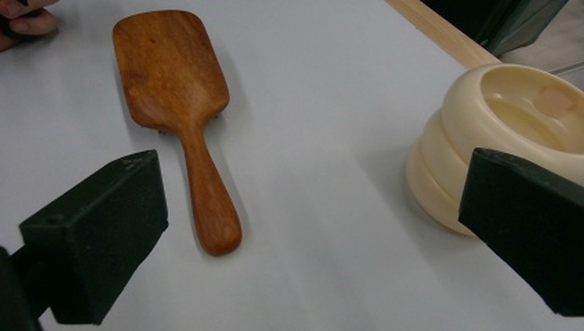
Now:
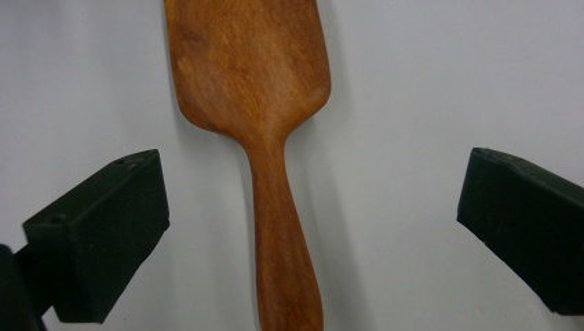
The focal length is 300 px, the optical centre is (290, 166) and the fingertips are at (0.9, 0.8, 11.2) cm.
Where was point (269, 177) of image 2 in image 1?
[194, 146]
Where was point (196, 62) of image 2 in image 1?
[141, 89]
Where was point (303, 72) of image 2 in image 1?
[209, 87]
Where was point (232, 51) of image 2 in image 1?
[163, 80]
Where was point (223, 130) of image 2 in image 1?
[161, 124]
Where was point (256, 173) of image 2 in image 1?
[186, 145]
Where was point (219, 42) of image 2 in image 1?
[154, 76]
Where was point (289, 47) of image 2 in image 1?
[199, 75]
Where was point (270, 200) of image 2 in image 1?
[196, 159]
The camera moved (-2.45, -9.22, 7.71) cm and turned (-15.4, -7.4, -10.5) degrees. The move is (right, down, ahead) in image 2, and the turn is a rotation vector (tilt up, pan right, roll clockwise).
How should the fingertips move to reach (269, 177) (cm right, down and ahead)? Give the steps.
Same point in image 1: (194, 146)
Lens distortion: small
With the camera's turn undone = (194, 146) rotated by (15.4, 7.4, 10.5) degrees = (244, 49)
Disparity in y = 49 - 177 = -128 px
Pixels from centre = 49 - 166 = -117 px
Depth = (focal length * move down - pixels from centre * move ahead) / disparity = (300 * (-9.22) - (-117) * 7.71) / (-128) = (-2766 - (-902.07)) / (-128) = -1863.93 / (-128) = 14.6 cm
Right of the camera = (x - centre x) * depth / focal length = (269 - 290) * 14.6 / 300 = -1.0 cm
Down from the camera = (y - centre y) * depth / focal length = (177 - 166) * 14.6 / 300 = 0.5 cm
Offset = (right, down, depth) - fingertips = (-1.0, 0.5, 14.6) - (0.9, 0.8, 11.2) = (-1.9, -0.3, 3.4) cm
Between the fingers? no
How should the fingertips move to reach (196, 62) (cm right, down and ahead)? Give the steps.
Same point in image 1: (141, 89)
Lens distortion: small
With the camera's turn undone = (141, 89) rotated by (15.4, 7.4, 10.5) degrees = (197, -24)
Disparity in y = -24 - 62 = -86 px
Pixels from centre = -24 - 166 = -190 px
Depth = (focal length * move down - pixels from centre * move ahead) / disparity = (300 * (-9.22) - (-190) * 7.71) / (-86) = (-2766 - (-1464.9)) / (-86) = -1301.1 / (-86) = 15.1 cm
Right of the camera = (x - centre x) * depth / focal length = (196 - 290) * 15.1 / 300 = -4.7 cm
Down from the camera = (y - centre y) * depth / focal length = (62 - 166) * 15.1 / 300 = -5.2 cm
Offset = (right, down, depth) - fingertips = (-4.7, -5.2, 15.1) - (0.9, 0.8, 11.2) = (-5.6, -6.0, 3.9) cm
Between the fingers? no
